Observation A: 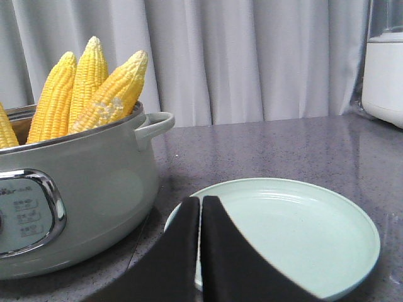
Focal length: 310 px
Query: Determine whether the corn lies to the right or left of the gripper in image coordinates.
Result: left
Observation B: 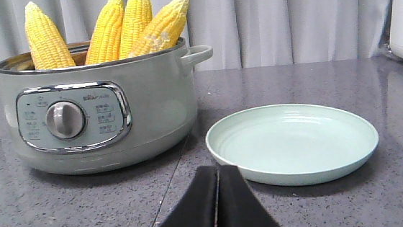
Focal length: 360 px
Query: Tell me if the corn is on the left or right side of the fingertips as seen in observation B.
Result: left
